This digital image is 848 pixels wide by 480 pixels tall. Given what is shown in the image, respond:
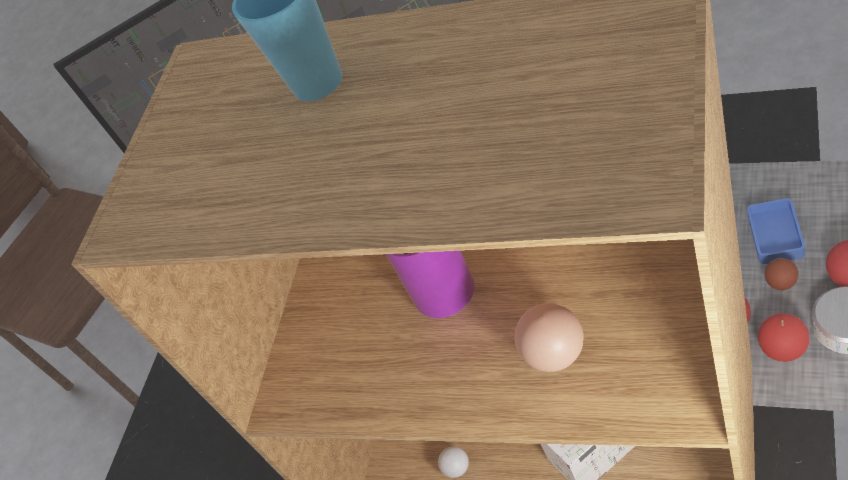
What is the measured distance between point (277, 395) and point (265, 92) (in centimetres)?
35.1

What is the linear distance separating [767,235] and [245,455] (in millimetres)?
808

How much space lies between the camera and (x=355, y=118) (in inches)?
31.38

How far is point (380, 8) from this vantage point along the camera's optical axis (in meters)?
1.438

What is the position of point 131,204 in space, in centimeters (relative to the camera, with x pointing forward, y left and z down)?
(82.1, 25.1, -3.0)

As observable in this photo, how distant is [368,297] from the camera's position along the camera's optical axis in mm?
1083

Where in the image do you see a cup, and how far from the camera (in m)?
[293,43], 0.774 m

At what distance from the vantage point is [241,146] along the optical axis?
822 mm

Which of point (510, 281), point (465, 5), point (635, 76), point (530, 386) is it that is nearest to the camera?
point (635, 76)

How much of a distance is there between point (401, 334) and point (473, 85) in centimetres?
35.2

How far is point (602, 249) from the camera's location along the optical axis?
1021mm

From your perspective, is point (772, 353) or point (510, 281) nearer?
point (510, 281)

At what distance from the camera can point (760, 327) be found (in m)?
1.212

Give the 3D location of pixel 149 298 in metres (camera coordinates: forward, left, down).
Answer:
(0.880, 0.252, 0.054)

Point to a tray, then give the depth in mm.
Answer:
[776, 231], 1338 mm

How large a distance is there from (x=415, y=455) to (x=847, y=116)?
1833 millimetres

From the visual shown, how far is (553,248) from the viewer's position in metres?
1.043

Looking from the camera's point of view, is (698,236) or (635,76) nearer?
(698,236)

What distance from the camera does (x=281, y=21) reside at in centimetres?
75.4
